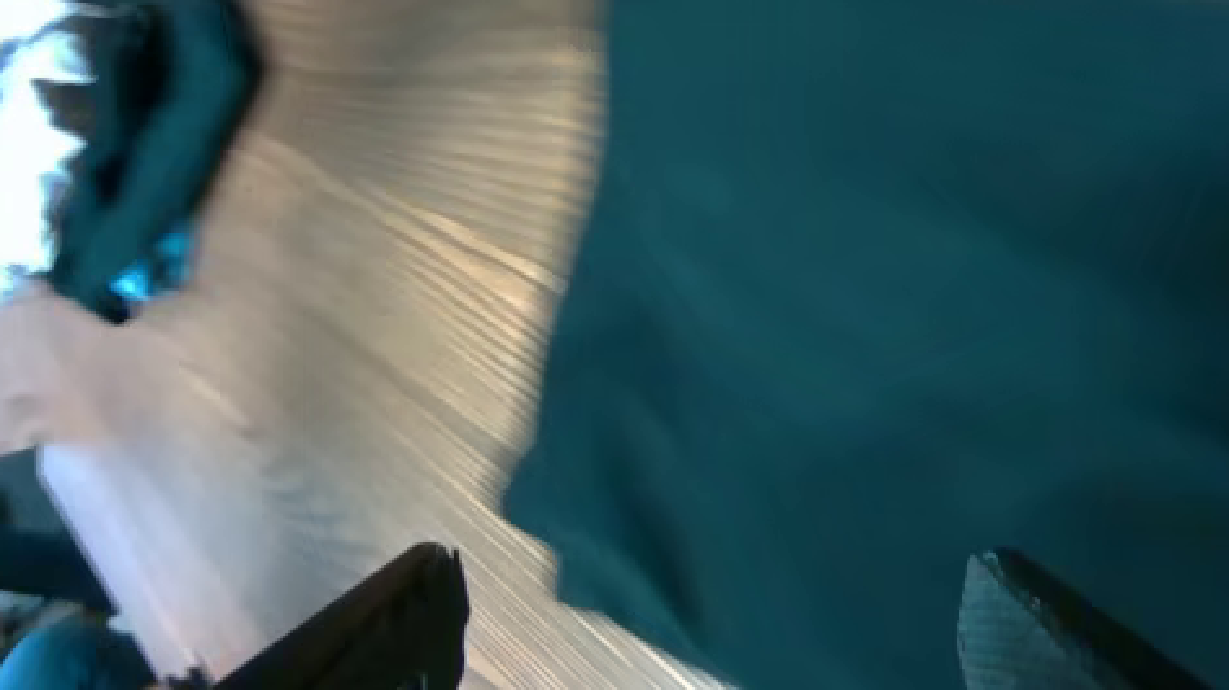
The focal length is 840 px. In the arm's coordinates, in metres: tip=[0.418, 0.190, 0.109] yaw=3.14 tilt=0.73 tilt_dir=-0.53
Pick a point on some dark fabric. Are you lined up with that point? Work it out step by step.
Dark fabric: at (1061, 281)
Where the gripper would land if it went straight down: (1036, 403)
Gap right in the picture ≈ 0.004 m
Gap up in the picture ≈ 0.027 m
Picture right, in the arm's axes = (cos(yaw), sin(yaw)) = (cos(3.14), sin(3.14)) = (-1.000, 0.002)
Picture up, in the arm's axes = (-sin(yaw), cos(yaw)) = (-0.002, -1.000)
Move = gap right × picture right + gap up × picture up = 0.004 × (-1.000, 0.002) + 0.027 × (-0.002, -1.000) = (-0.004, -0.027) m
Target = tip + move = (0.418, 0.190) + (-0.004, -0.027) = (0.414, 0.163) m
Length of the move = √((-0.004)² + (-0.027)²) = 0.027 m
Lined up (within 0.02 m)? 0.027 ≥ 0.02, so no
